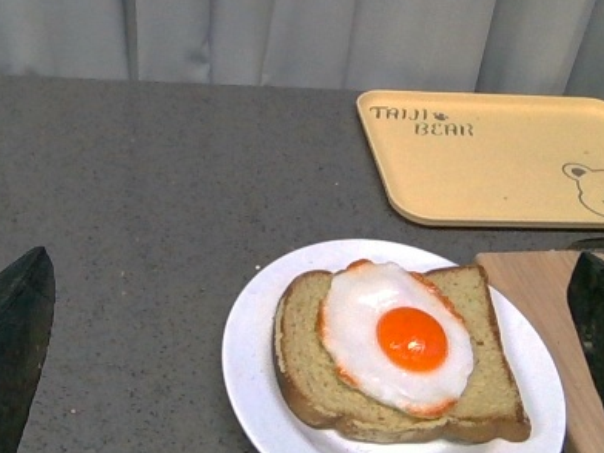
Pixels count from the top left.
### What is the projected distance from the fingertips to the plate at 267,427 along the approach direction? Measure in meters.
Approx. 0.138 m.

